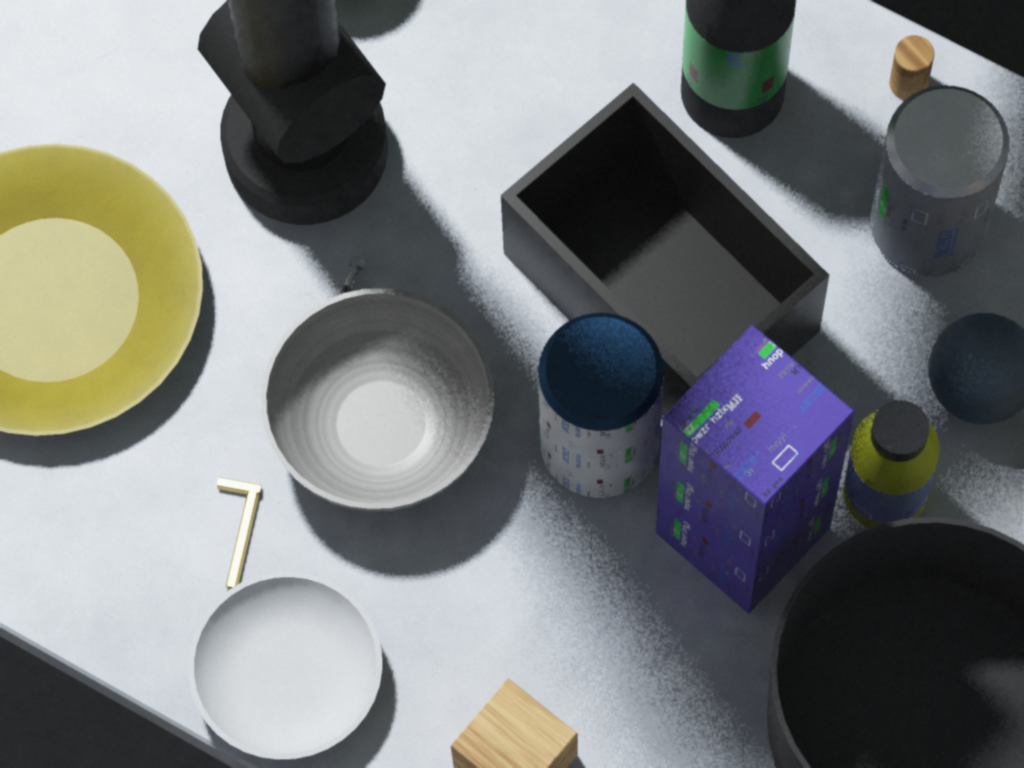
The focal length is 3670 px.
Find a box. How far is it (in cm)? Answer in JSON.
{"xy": [751, 468], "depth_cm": 182.8}
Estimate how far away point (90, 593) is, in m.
2.014
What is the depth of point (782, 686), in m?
1.985
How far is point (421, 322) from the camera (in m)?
2.035
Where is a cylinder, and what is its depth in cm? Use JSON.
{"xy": [911, 66], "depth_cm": 206.7}
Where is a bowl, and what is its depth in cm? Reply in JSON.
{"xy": [377, 399], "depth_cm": 204.5}
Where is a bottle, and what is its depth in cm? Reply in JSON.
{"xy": [891, 464], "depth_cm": 193.5}
